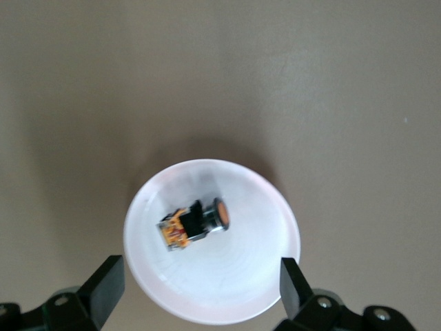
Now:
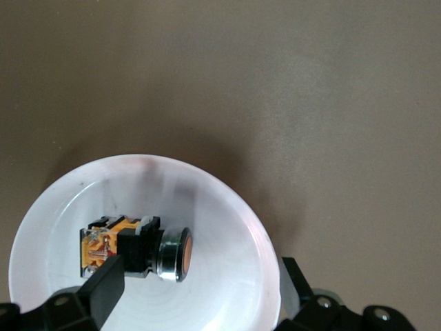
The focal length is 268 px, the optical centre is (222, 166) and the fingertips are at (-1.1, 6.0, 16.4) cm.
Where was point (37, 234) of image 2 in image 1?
[135, 240]
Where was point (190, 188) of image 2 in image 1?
[208, 173]
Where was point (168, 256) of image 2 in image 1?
[212, 219]
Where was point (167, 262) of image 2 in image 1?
[213, 222]
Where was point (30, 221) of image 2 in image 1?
[129, 235]
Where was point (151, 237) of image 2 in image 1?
[197, 211]
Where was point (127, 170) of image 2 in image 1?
[168, 180]
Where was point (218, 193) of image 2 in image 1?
[225, 169]
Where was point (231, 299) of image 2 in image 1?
[267, 231]
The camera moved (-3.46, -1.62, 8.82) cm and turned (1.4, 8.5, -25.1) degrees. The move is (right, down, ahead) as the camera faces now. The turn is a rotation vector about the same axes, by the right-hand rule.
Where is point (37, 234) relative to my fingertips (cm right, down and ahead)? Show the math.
In image 1: (135, 240)
Lens distortion: small
Corrected for the turn = (135, 240) rotated by (-1.4, -8.5, 25.1) degrees = (62, 196)
Disparity in y = 196 - 234 = -38 px
Pixels from centre = 196 - 166 = 30 px
Depth = (focal length · move down - pixels from centre · move ahead) / disparity = (268 · (-1.62) - 30 · 8.82) / (-38) = (-434.16 - 264.6) / (-38) = -698.76 / (-38) = 18.4 cm
Right of the camera ≈ -12.9 cm
Down from the camera ≈ 4.7 cm
From the fingertips = (right, down, depth) - fingertips = (-12.9, 4.7, 18.4) - (-1.1, 6.0, 16.4) = (-11.8, -1.3, 2.0) cm
If I closed now, would that point be between the fingertips? no
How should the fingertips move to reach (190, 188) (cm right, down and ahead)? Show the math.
In image 1: (208, 173)
Lens distortion: small
Corrected for the turn = (208, 173) rotated by (-1.4, -8.5, 25.1) degrees = (166, 164)
Disparity in x = 166 - 190 = -24 px
Pixels from centre = 166 - 222 = -56 px
Depth = (focal length · move right - pixels from centre · move ahead) / disparity = (268 · (-3.46) - (-56) · 8.82) / (-24) = (-927.28 - (-493.92)) / (-24) = -433.36 / (-24) = 18.1 cm
Right of the camera = (x - centre x) · depth / focal length = (190 - 222) · 18.1 / 268 = -2.2 cm
Down from the camera = (y - centre y) · depth / focal length = (188 - 166) · 18.1 / 268 = 1.5 cm
From the fingertips = (right, down, depth) - fingertips = (-2.2, 1.5, 18.1) - (-1.1, 6.0, 16.4) = (-1.1, -4.5, 1.7) cm
If I closed now, would that point be between the fingertips? no
